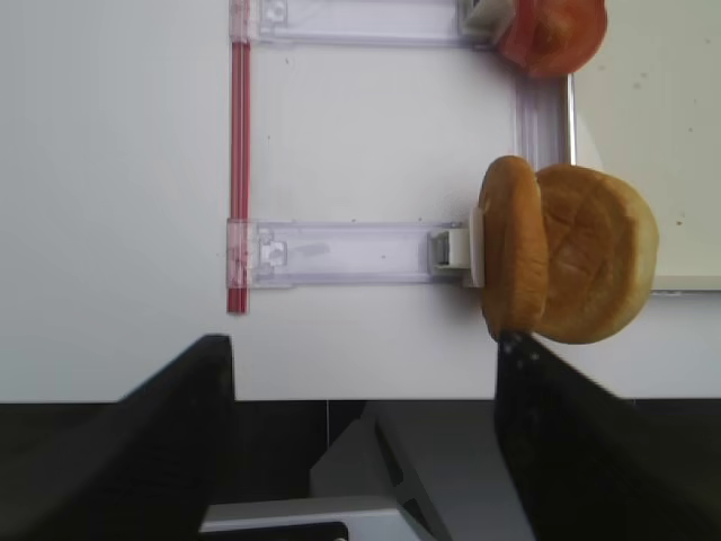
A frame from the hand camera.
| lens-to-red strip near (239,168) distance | 12.3 in. |
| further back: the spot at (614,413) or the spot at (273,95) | The spot at (273,95). |
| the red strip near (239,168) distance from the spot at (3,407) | 7.0 in. |
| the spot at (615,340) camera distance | 12.7 in. |
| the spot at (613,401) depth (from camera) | 3.4 in. |
